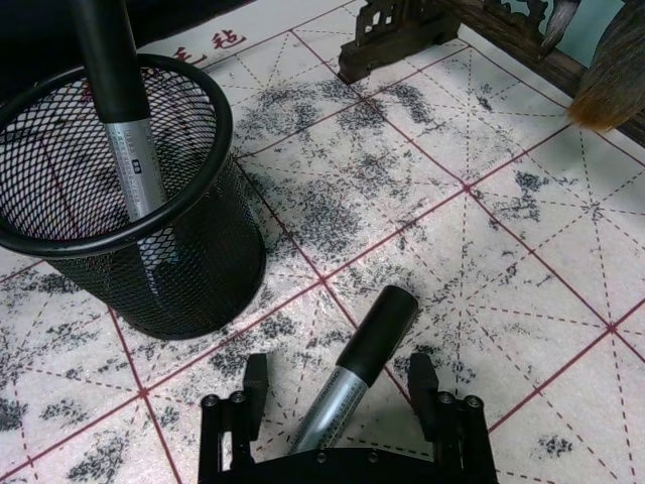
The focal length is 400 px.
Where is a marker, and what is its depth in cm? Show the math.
Position in the image: (373, 345)
Edges: (337, 365), (370, 386)
Apparent size = sqrt((370 - 337)^2 + (386 - 365)^2) = 39 px
Actual size ≈ 1.7 cm
Distance = focal length * actual size / apparent size = 400 * 1.7 / 39 = 17.4 cm
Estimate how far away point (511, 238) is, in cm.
21.4
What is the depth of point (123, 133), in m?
0.141
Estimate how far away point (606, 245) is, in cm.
21.0
